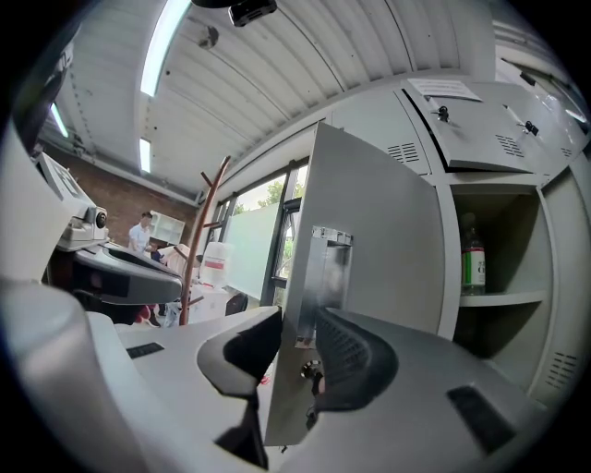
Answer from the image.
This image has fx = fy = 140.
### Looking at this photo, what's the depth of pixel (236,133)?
1.685 m

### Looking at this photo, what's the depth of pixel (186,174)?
2.649 m

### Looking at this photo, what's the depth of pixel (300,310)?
0.109 m

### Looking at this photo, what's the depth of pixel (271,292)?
1.480 m

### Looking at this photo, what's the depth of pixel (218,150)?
2.004 m

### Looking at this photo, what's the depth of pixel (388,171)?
0.151 m

